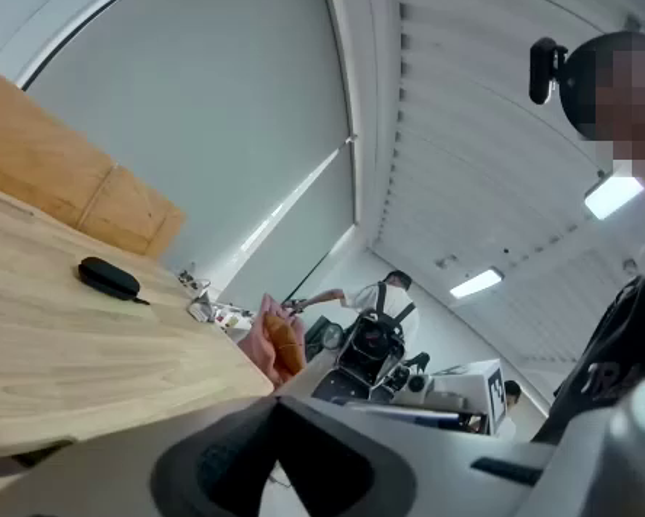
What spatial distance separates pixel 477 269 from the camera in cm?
284.8

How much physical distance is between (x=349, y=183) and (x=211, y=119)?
6.499 ft

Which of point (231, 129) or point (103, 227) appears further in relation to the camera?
point (231, 129)

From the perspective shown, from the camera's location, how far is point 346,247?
3.766m

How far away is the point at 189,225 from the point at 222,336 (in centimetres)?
85.1

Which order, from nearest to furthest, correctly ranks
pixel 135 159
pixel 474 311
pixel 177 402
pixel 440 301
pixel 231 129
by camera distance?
pixel 177 402 → pixel 135 159 → pixel 231 129 → pixel 474 311 → pixel 440 301

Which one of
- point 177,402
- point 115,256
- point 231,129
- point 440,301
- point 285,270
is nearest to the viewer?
point 177,402

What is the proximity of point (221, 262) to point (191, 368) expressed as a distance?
1.349 m

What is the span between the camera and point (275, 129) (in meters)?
1.389

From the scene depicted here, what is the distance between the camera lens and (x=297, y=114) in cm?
146.5

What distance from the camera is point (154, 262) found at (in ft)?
2.578

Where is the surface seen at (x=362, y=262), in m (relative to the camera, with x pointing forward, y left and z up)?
(4.234, -0.761, -0.062)

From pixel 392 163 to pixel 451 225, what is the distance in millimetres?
1045

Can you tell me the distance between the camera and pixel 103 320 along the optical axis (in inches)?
11.22

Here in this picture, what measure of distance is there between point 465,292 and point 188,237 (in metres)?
3.788

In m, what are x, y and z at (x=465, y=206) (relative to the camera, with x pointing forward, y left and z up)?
(2.345, -1.606, 0.600)

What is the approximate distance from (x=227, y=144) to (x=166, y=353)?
3.925 ft

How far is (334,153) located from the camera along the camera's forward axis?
213.1cm

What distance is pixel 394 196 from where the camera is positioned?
3123mm

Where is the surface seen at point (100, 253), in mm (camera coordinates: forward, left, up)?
(468, 676, 43)

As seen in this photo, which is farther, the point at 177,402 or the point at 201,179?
the point at 201,179

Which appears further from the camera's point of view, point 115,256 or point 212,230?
point 212,230

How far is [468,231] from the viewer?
8.374ft
